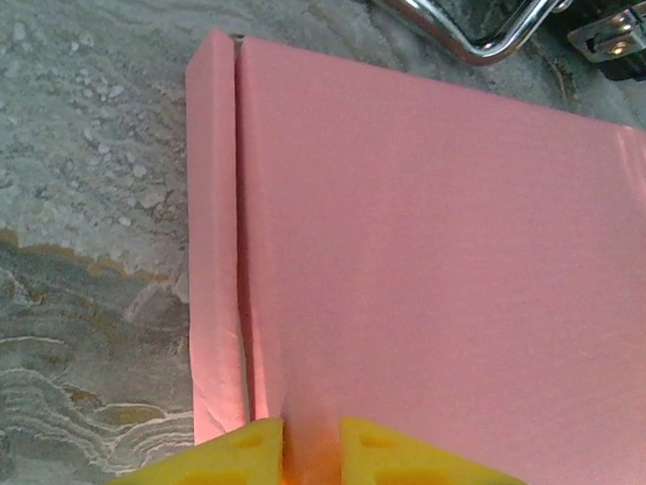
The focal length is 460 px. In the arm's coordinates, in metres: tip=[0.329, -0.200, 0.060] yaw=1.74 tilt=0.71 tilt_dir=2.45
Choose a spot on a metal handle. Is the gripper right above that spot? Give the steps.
Metal handle: pixel (416, 9)
Where the gripper would land: (308, 444)
Offset right in the picture: about 0.062 m
Offset up in the picture: about 0.121 m
Picture right, in the arm's axes = (cos(yaw), sin(yaw)) = (cos(1.74), sin(1.74)) = (-0.168, 0.986)
Picture up, in the arm's axes = (-sin(yaw), cos(yaw)) = (-0.986, -0.168)
Move = offset right * picture right + offset up * picture up = 0.062 * (-0.168, 0.986) + 0.121 * (-0.986, -0.168) = (-0.130, 0.041) m
New position = tip + move = (0.329, -0.200) + (-0.130, 0.041) = (0.199, -0.159) m
Distance to move = sqrt((-0.130)^2 + 0.041^2) = 0.136 m
Lined up (within 0.02 m)? 0.136 >= 0.02, so no
